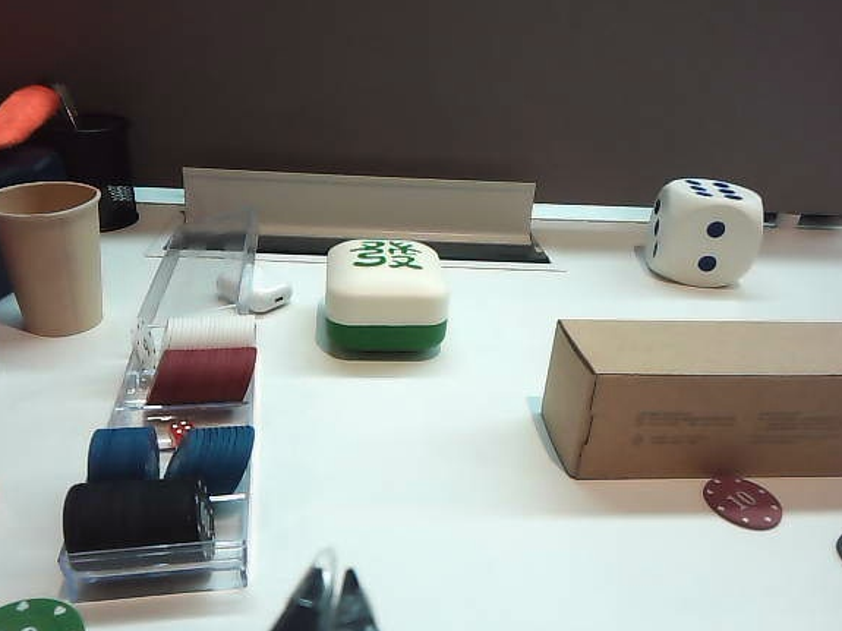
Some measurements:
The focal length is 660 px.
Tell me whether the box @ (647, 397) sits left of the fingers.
nope
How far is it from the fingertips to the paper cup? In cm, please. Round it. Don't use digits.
forty-two centimetres
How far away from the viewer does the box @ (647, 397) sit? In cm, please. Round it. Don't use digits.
thirty-five centimetres
